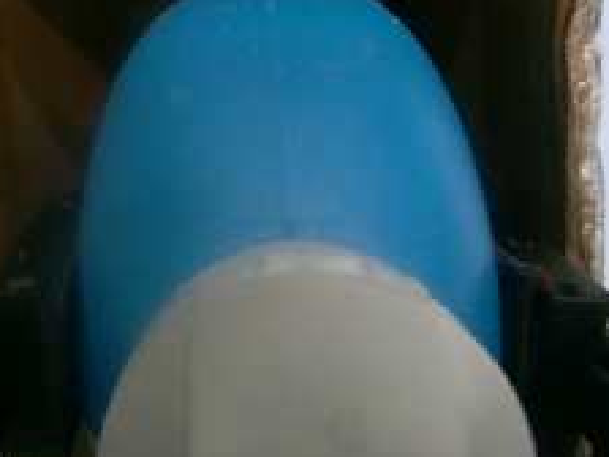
The distance from the camera to the blue bottle at (x=286, y=161) is 2.7 inches.
The camera sees the white cap at (x=316, y=395) at a depth of 2.2 inches.
The distance between the camera and the spot at (x=599, y=314) comes out to 3.0 inches.
The spot at (x=319, y=178) has a depth from the camera of 2.7 inches.
The straight-line distance between the white cap at (x=316, y=395) and the blue bottle at (x=286, y=161) is 1.0 inches.
The distance between the camera and the spot at (x=493, y=145) comes out to 4.2 inches.
